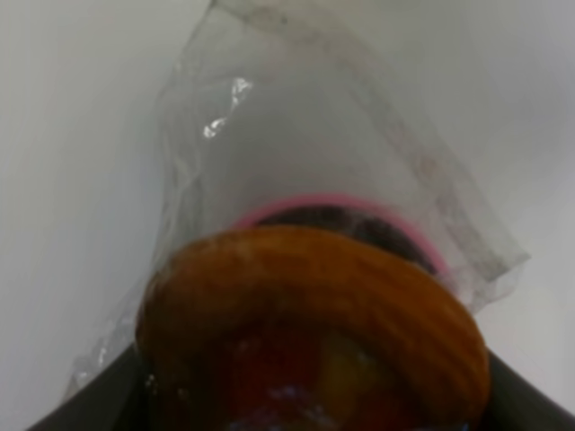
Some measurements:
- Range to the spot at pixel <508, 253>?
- 22.9 centimetres
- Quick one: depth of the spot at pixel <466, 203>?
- 22.9 centimetres
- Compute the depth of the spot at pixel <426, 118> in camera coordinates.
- 22.9 centimetres
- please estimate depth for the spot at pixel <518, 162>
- 23.1 centimetres
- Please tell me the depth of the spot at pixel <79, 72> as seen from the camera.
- 21.3 centimetres
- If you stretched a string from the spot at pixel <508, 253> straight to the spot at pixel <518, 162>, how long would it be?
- 3.9 centimetres
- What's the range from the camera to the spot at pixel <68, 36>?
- 21.2 centimetres
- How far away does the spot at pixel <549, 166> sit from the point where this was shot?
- 23.2 centimetres
